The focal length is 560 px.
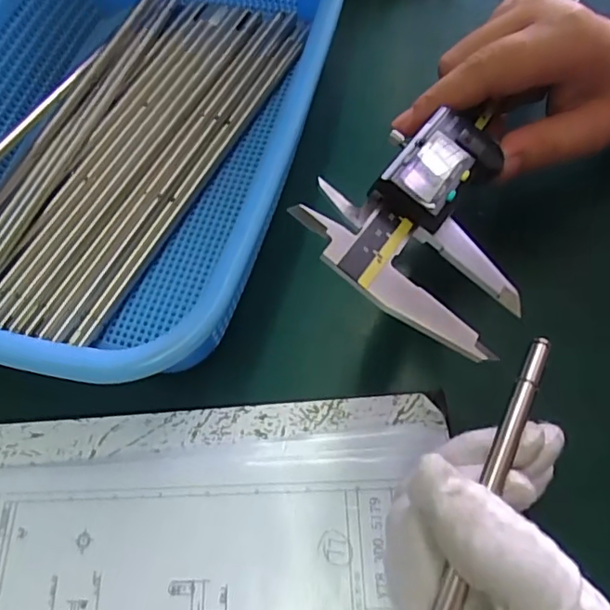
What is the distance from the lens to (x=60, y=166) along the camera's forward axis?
31.6 cm

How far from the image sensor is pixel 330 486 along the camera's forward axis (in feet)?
0.825

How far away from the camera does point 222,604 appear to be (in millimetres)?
241

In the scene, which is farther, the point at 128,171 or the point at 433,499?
the point at 128,171

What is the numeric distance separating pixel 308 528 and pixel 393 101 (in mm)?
319

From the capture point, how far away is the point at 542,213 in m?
0.319

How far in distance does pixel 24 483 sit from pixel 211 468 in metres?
0.088

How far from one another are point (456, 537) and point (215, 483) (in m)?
0.121

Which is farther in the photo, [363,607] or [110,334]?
[110,334]

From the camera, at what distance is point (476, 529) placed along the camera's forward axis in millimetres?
168

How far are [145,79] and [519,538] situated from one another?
312 mm

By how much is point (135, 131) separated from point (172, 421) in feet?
0.564

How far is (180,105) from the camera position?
1.090 ft

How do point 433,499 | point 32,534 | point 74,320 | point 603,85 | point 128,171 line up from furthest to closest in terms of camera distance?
1. point 128,171
2. point 74,320
3. point 32,534
4. point 603,85
5. point 433,499

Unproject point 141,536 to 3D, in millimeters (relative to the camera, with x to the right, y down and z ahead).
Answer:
(-71, 99, 254)

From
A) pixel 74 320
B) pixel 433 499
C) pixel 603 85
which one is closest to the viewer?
pixel 433 499

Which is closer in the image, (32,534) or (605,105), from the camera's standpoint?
(605,105)

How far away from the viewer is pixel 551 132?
0.232 metres

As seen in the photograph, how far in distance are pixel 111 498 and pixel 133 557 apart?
2.7 cm

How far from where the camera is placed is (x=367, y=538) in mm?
243

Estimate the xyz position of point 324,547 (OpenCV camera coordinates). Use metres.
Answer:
(0.008, 0.099, 0.244)

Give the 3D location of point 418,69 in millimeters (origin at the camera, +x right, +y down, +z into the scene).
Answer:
(87, -183, 419)

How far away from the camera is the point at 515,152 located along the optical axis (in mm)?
231
